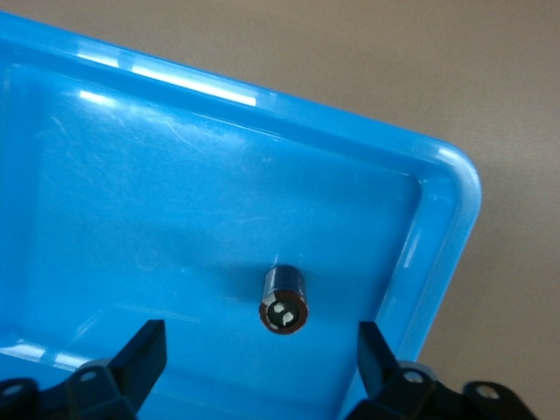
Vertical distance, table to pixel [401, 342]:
2.5 centimetres.
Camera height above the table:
22.9 centimetres.
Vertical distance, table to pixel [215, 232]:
0.0 centimetres.
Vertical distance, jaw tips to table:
8.3 centimetres.
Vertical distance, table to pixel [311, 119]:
2.9 centimetres.
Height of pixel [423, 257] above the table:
1.7 centimetres.
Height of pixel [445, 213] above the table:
2.2 centimetres.
